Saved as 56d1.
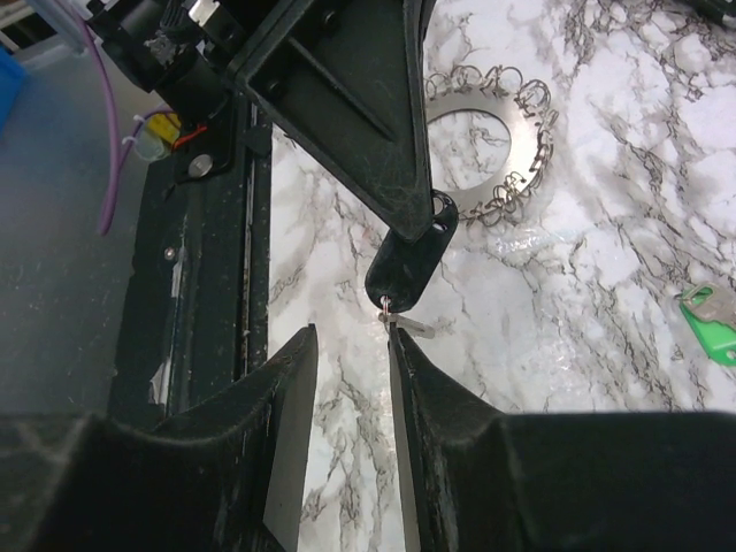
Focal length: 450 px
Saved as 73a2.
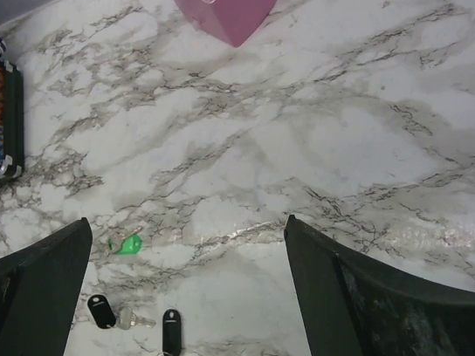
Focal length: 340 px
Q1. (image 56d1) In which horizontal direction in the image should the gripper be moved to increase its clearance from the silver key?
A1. Left

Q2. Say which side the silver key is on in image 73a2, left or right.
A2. Left

